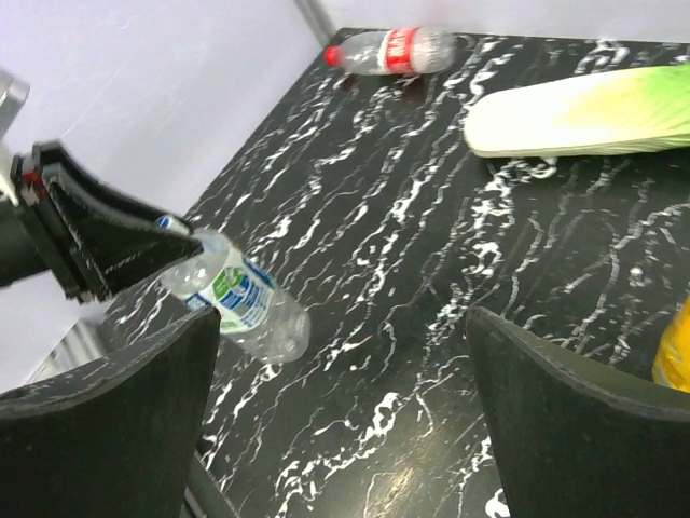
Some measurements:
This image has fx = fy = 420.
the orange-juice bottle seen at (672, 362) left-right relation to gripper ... right
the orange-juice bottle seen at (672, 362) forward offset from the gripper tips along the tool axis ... 2 inches
